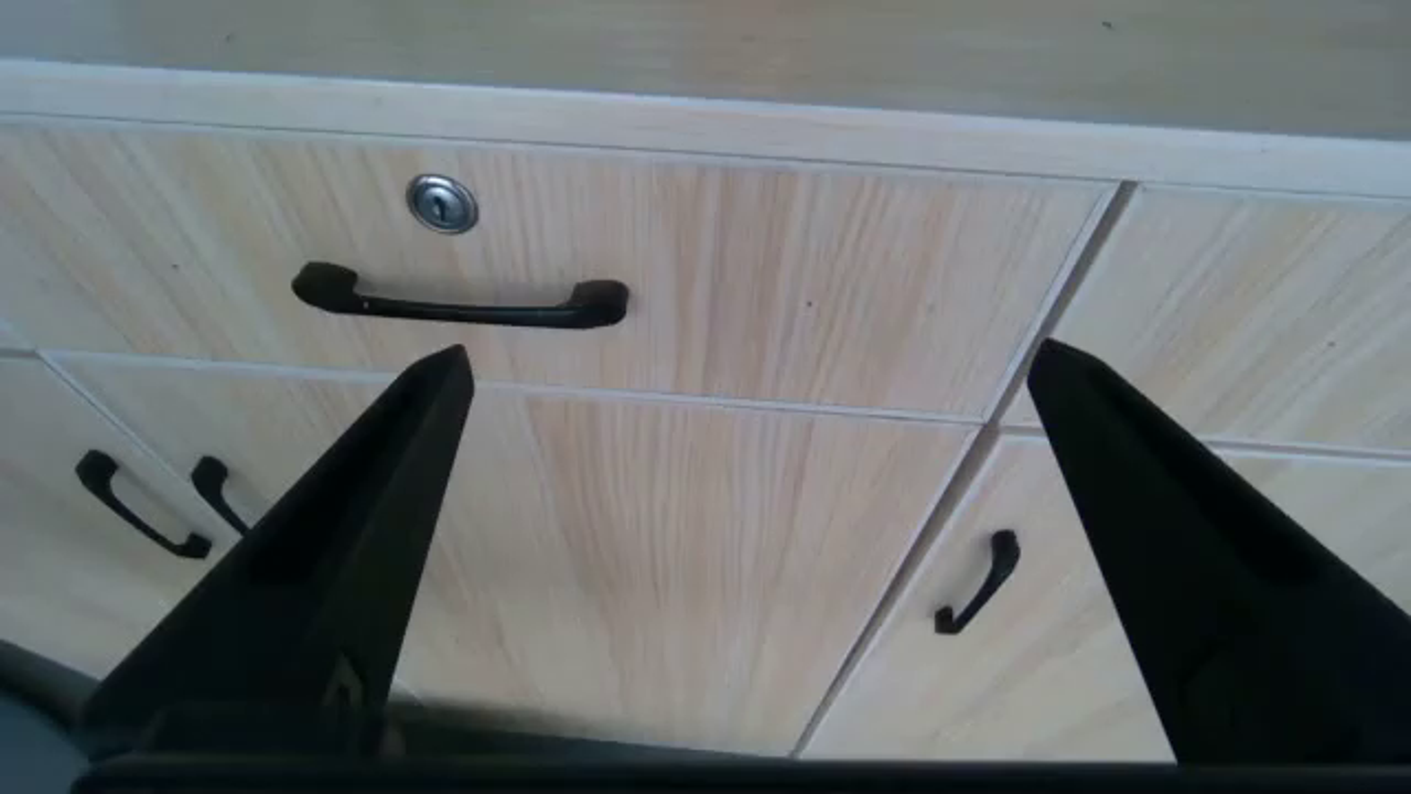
(1) What gripper opening do I need for the lock? In inches, please. Return JSON.
Solution: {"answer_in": 1.0}
(2) How far is the lock from where the picture was taken? In inches, please. Return JSON.
Solution: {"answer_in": 10.8}
